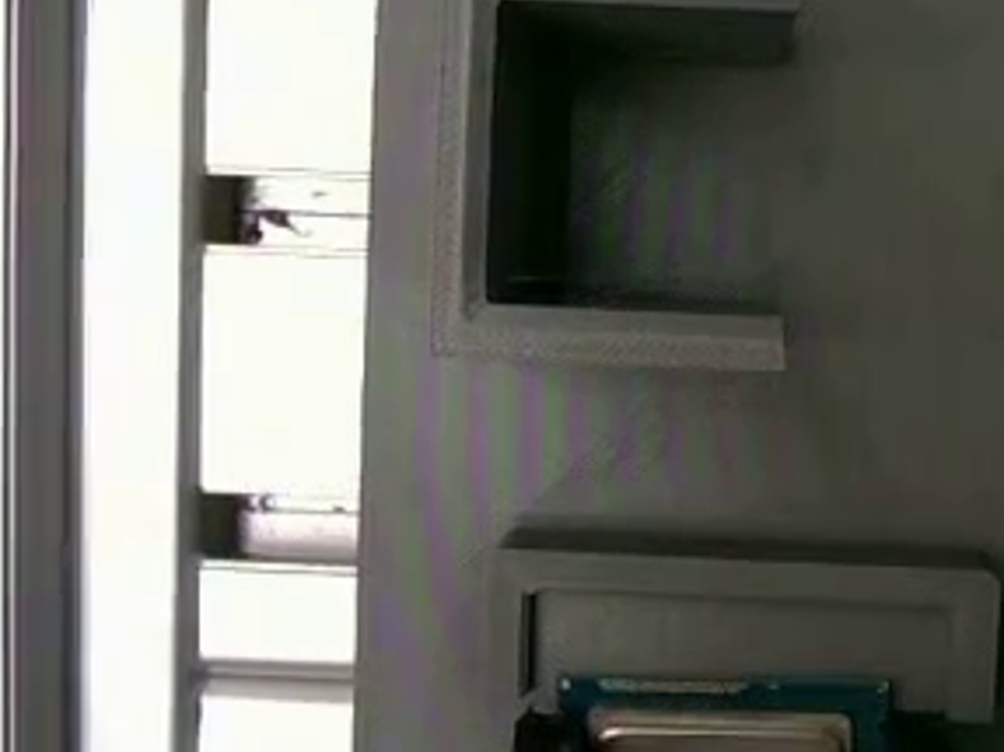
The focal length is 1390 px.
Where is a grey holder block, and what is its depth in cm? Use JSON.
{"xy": [585, 613], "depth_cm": 15.7}
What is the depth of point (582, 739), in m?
0.154
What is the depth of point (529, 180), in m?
0.144
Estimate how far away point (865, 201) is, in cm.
16.3
